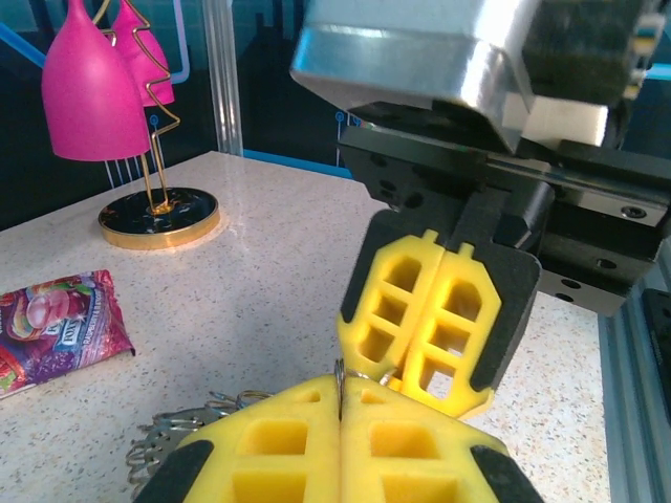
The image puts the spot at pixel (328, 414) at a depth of 7.2 cm.
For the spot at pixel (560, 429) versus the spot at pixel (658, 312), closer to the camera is the spot at pixel (560, 429).
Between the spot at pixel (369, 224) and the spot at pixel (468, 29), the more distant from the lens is the spot at pixel (369, 224).
